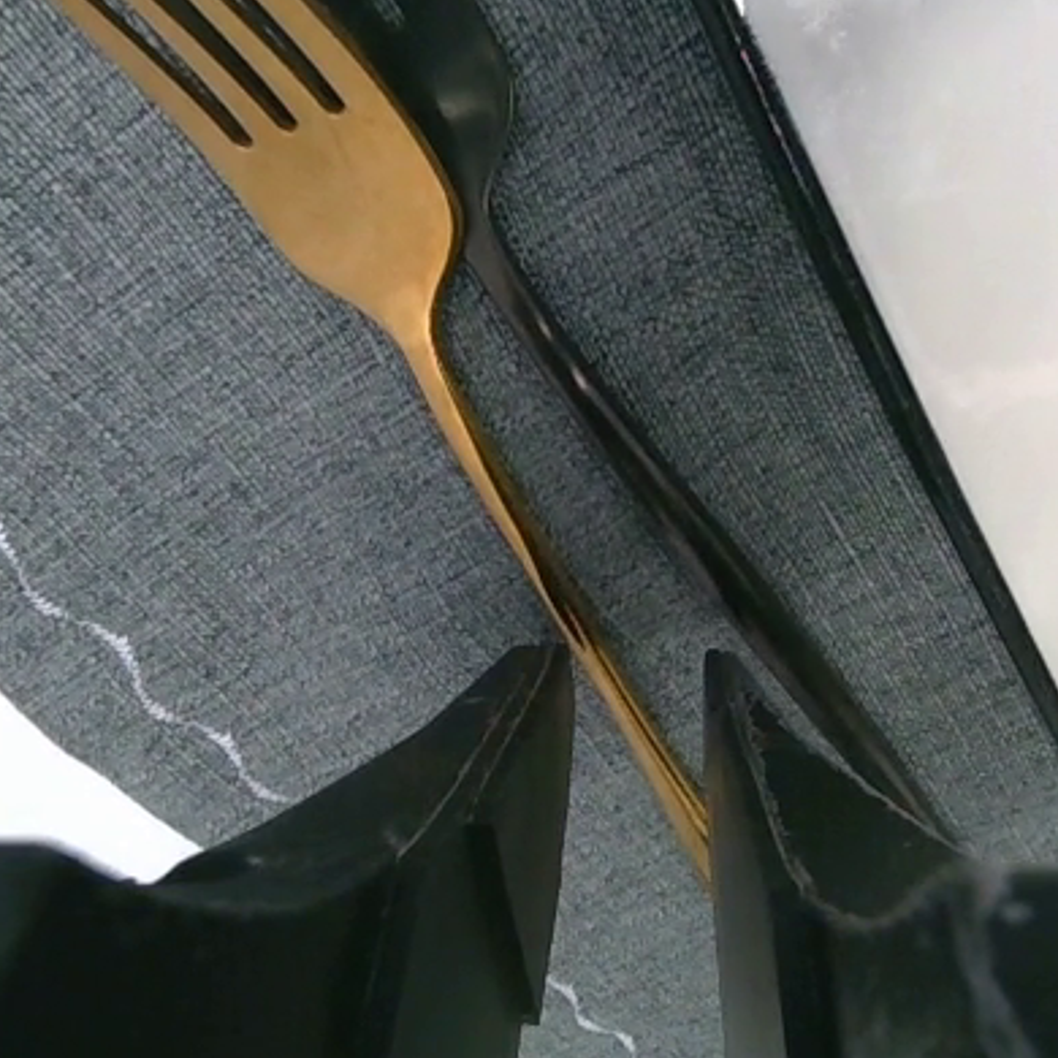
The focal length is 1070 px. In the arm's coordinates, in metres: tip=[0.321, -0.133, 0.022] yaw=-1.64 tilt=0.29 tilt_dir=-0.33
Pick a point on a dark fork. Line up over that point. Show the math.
Dark fork: at (440, 61)
Where the gripper would land: (630, 625)
Offset right in the image: about -0.018 m
Offset up in the image: about 0.078 m
Image right, in the arm's axes = (cos(yaw), sin(yaw)) = (cos(-1.64), sin(-1.64)) = (-0.069, -0.998)
Image up, in the arm's axes = (-sin(yaw), cos(yaw)) = (0.998, -0.069)
Move = offset right * image right + offset up * image up = -0.018 * (-0.069, -0.998) + 0.078 * (0.998, -0.069) = (0.079, 0.013) m
Target = tip + move = (0.321, -0.133) + (0.079, 0.013) = (0.400, -0.120) m
Distance to move = sqrt(0.079^2 + 0.013^2) = 0.080 m
Lined up before moving (within 0.02 m)? 0.080 >= 0.02, so no
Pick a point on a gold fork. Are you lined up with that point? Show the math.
Gold fork: at (288, 115)
Where the gripper would land: (630, 625)
Offset right in the image: about -0.034 m
Offset up in the image: about 0.073 m
Image right, in the arm's axes = (cos(yaw), sin(yaw)) = (cos(-1.64), sin(-1.64)) = (-0.069, -0.998)
Image up, in the arm's axes = (-sin(yaw), cos(yaw)) = (0.998, -0.069)
Move = offset right * image right + offset up * image up = -0.034 * (-0.069, -0.998) + 0.073 * (0.998, -0.069) = (0.075, 0.029) m
Target = tip + move = (0.321, -0.133) + (0.075, 0.029) = (0.396, -0.104) m
Distance to move = sqrt(0.075^2 + 0.029^2) = 0.080 m
Lined up (within 0.02 m)? 0.080 >= 0.02, so no
